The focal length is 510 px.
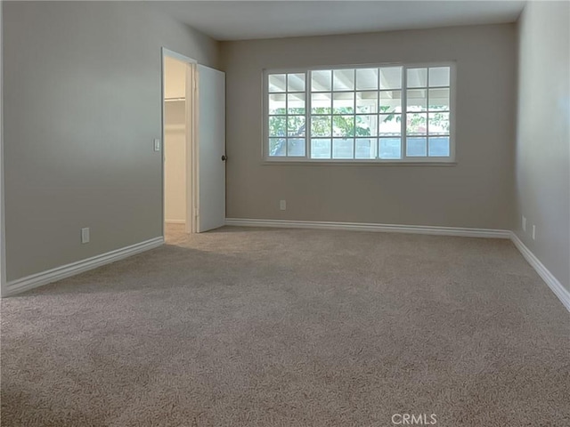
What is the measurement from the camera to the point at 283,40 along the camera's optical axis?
244 inches

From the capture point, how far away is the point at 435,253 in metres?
4.65

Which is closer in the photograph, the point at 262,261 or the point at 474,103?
the point at 262,261

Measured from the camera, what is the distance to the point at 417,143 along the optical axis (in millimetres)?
5898

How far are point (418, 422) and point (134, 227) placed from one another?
3516 mm

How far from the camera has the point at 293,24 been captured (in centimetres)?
554

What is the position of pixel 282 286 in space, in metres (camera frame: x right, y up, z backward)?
(-0.01, -0.49, -3.42)

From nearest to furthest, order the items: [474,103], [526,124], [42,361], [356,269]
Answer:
[42,361] → [356,269] → [526,124] → [474,103]

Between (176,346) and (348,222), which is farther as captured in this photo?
(348,222)

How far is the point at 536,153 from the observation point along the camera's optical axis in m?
4.22

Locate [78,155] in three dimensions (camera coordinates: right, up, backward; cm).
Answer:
(-154, 44, -384)

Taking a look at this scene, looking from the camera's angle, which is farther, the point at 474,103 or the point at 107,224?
the point at 474,103

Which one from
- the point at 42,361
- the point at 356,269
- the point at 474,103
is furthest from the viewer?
the point at 474,103

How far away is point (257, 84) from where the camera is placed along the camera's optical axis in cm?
636

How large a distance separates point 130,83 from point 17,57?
134cm

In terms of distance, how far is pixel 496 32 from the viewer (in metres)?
5.51

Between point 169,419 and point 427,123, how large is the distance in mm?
4912

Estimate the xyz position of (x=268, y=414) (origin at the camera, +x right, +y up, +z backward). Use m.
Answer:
(-0.06, -0.68, -1.73)

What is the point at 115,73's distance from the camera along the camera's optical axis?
4289mm

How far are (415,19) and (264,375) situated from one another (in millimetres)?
4449

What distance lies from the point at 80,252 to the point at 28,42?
152cm

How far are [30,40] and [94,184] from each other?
3.80 feet

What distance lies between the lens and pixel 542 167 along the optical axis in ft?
12.9
